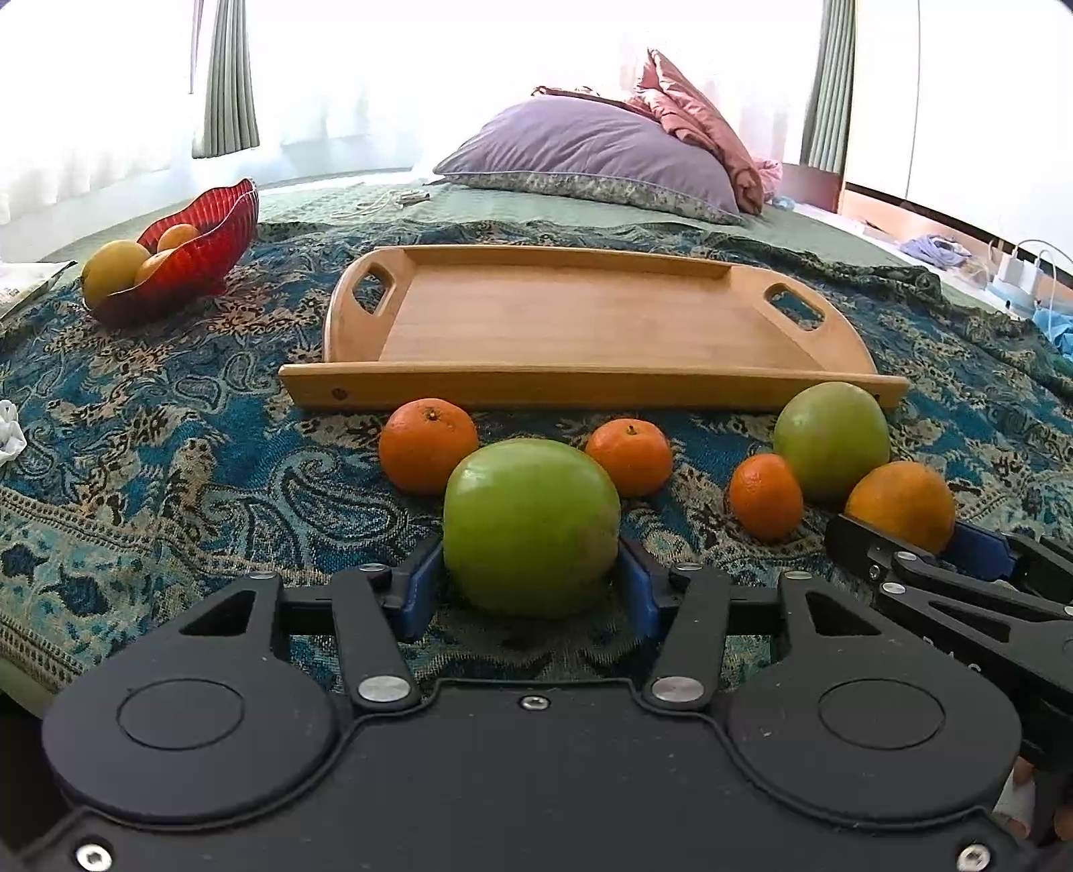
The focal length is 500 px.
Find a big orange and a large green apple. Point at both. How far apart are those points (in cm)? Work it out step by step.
Big orange: at (426, 437), depth ≈ 18.4 cm
Large green apple: at (530, 510), depth ≈ 12.1 cm
Offset in the image plane ≈ 4.2 cm
Depth offset = 18.4 - 12.1 = 6.3 cm
Straight-line distance = sqrt(offset in the image plane^2 + depth offset^2) = sqrt(4.2^2 + 6.3^2) = 7.6 cm
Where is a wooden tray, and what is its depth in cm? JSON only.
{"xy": [471, 325], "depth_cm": 32.4}
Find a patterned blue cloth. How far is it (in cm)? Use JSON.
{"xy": [173, 470], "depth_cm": 16.6}
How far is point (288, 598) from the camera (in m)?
0.088
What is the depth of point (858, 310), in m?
0.464
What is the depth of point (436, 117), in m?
1.454
